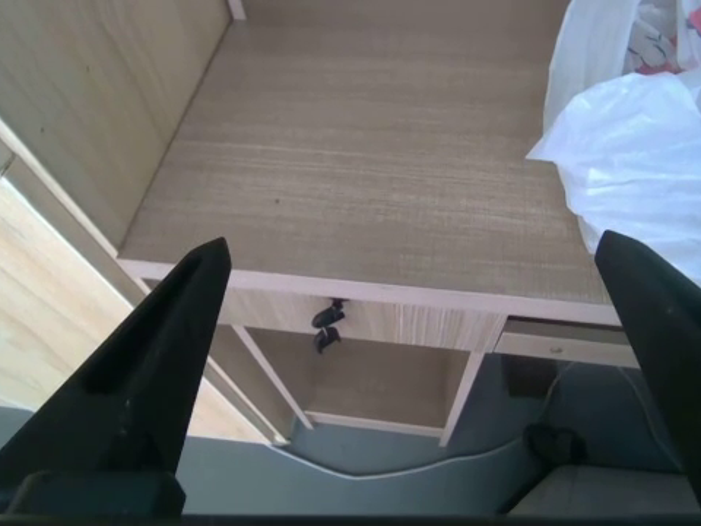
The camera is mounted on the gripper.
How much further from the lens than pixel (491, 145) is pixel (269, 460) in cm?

50.0 centimeters

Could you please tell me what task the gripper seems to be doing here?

Possibly reaching toward the drawer with keys

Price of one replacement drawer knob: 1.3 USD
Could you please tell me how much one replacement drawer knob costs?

1.3 USD

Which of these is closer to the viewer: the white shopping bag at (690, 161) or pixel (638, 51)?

The white shopping bag at (690, 161)

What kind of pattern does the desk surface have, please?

Fine wood grain streaks

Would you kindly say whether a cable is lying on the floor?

Yes, there is

